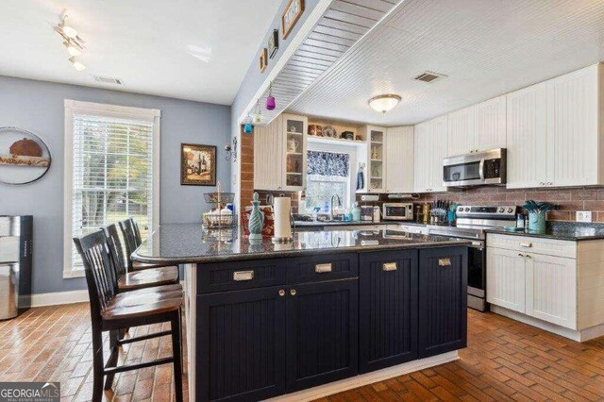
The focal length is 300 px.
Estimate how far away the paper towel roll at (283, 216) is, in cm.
200.0
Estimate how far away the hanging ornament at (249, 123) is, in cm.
360.2
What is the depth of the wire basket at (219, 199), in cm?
320.8
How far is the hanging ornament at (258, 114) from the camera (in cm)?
283.0
